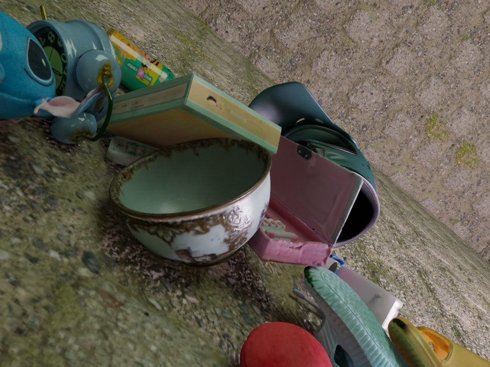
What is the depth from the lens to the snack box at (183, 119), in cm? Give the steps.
Edges: (110, 119), (281, 131)
Physical span parallel to the image plane ≈ 21.1 cm
Span in pixels = sqrt((281 - 110)^2 + (131 - 119)^2) = 171 px
Focal length ≈ 480 px
Depth = focal length * physical span / span in pixels = 480 * 21.1 / 171 = 59.2 cm
